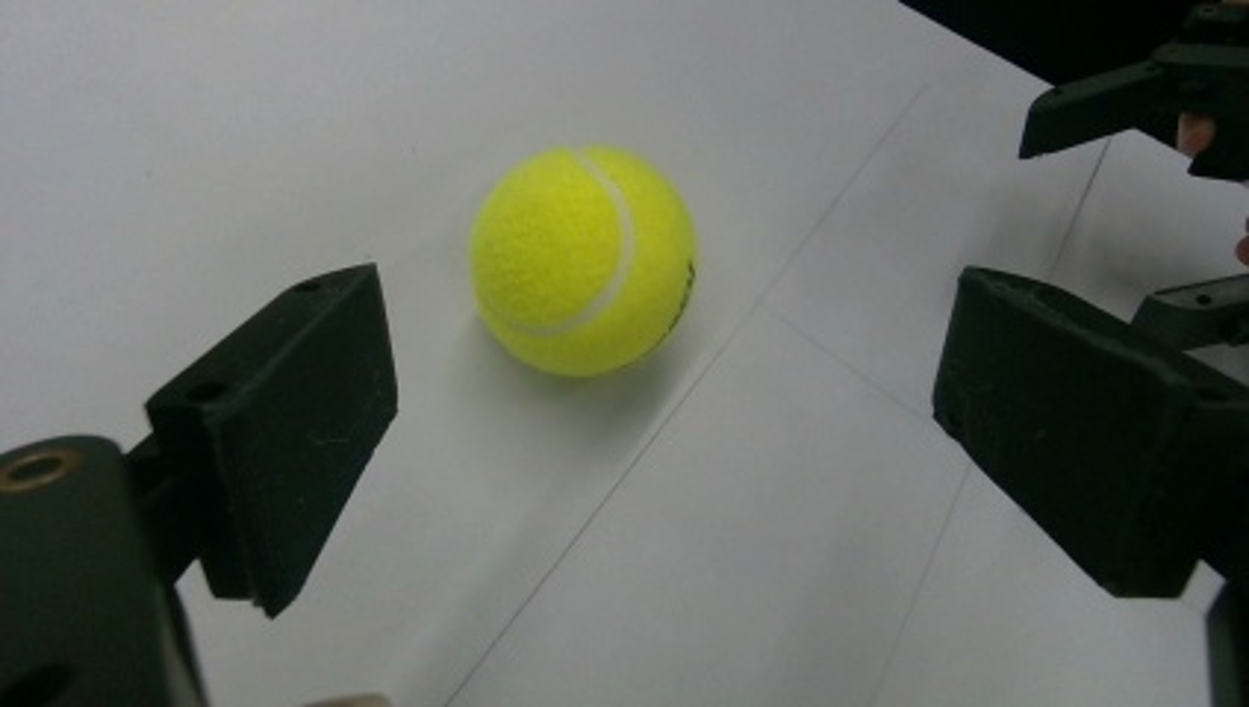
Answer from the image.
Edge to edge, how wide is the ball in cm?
About 6.0 centimetres.
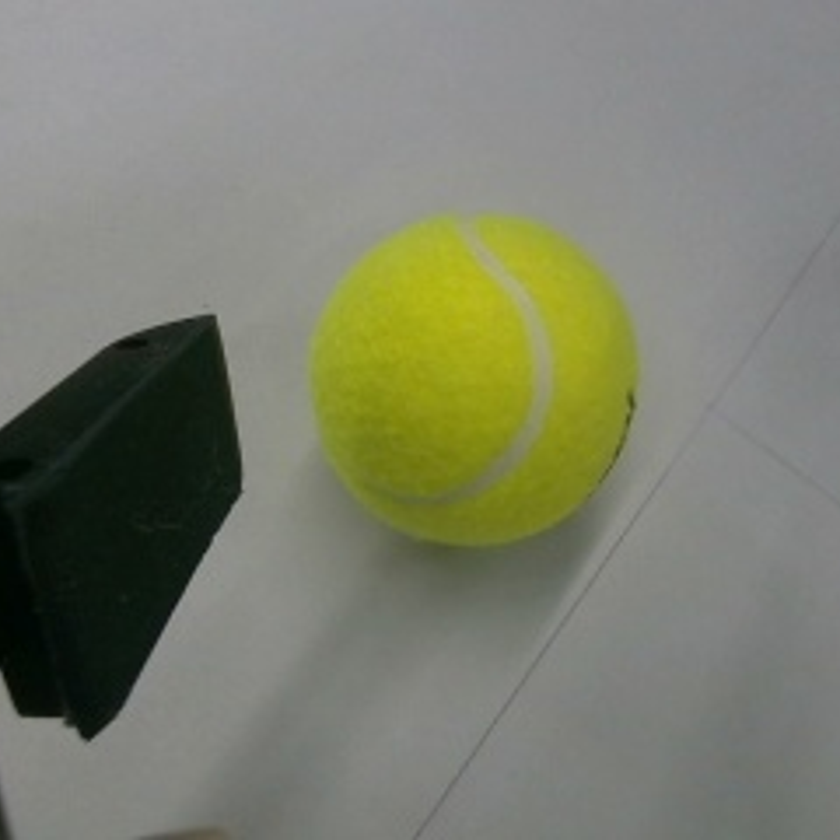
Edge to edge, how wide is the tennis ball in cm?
About 6.0 centimetres.
